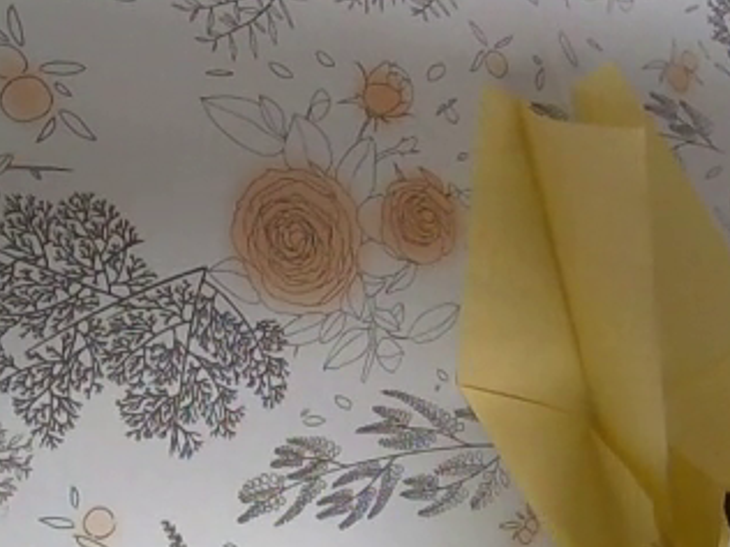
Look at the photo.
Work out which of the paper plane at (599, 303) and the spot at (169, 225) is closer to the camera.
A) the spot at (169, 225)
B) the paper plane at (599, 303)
A
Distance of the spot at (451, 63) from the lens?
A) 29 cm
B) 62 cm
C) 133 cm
A
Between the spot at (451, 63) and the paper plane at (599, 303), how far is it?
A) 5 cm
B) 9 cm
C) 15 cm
B
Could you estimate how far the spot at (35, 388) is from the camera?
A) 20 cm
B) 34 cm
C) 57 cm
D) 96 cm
A
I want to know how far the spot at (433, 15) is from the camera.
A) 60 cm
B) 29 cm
B
